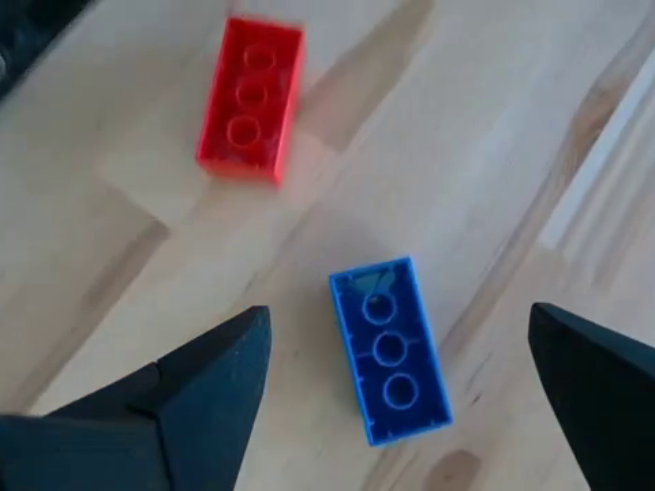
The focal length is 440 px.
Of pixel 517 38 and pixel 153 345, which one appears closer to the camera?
pixel 153 345

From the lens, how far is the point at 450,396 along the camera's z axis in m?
0.182

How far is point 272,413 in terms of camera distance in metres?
0.181

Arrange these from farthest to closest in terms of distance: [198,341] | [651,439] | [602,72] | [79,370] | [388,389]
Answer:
[602,72], [79,370], [388,389], [198,341], [651,439]

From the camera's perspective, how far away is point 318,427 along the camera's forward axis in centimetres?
18.0

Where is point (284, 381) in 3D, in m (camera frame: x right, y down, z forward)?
(-0.017, 0.056, 0.183)

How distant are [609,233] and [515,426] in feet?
0.318

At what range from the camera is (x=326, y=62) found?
0.204 meters

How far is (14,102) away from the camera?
0.656 ft

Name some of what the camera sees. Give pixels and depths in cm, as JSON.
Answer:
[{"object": "blue block", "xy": [389, 349], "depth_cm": 16.5}]

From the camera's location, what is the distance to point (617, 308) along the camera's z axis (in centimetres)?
18.7

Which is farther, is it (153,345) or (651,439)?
(153,345)

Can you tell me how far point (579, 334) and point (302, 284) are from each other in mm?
122

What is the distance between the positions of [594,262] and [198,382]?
7.30 inches

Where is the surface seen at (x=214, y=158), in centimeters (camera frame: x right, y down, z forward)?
(-4.4, -3.4, 17.7)

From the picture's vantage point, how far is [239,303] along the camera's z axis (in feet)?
0.615

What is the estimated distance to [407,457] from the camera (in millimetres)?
178

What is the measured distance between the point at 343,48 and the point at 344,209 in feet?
0.251
